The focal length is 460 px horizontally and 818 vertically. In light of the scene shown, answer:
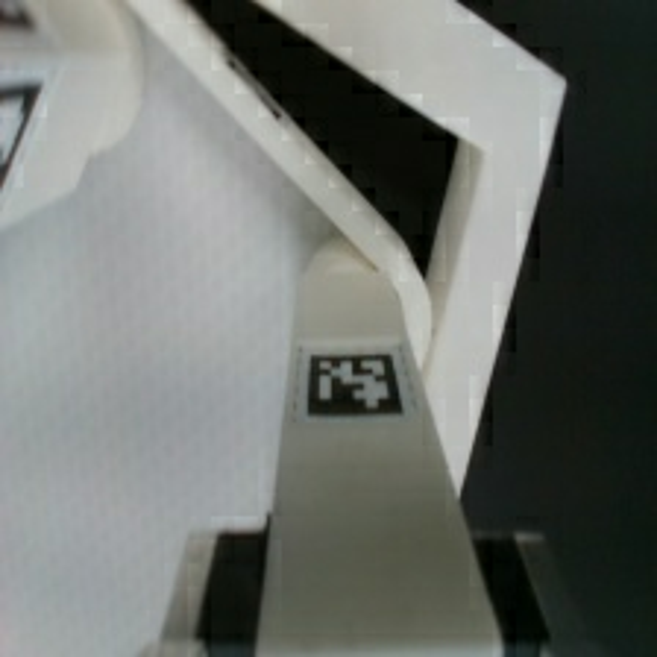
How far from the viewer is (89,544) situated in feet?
0.651

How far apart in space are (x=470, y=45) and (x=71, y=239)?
14.9 cm

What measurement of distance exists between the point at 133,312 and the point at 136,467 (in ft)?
0.125

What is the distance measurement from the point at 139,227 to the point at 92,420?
51 mm

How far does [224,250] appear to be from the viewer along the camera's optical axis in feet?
0.588

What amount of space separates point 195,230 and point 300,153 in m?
0.053

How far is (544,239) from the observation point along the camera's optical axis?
18.2cm

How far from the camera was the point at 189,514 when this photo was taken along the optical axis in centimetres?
19.7

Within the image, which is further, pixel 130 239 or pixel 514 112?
pixel 130 239

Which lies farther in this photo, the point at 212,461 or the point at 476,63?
the point at 212,461

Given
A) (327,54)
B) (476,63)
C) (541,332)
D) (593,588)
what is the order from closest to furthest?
(476,63) < (327,54) < (541,332) < (593,588)

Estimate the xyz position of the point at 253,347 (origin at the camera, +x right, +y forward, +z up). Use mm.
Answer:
(-32, 186, -5)

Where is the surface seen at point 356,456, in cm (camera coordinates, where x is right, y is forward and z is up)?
(0.4, 7.5, -1.2)

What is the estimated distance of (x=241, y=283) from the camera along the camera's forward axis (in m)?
0.181

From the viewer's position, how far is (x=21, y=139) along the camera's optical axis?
10.8 centimetres

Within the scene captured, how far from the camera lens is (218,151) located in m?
0.173

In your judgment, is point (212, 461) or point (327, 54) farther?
point (212, 461)

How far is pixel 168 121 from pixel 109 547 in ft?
0.346

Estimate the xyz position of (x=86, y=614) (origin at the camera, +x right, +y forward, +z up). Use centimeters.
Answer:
(-10.8, 20.3, -7.2)

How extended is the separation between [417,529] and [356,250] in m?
0.091

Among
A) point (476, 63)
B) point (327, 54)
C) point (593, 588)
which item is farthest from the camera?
point (593, 588)

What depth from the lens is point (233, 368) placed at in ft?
0.614

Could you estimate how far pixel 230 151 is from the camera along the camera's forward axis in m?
0.173
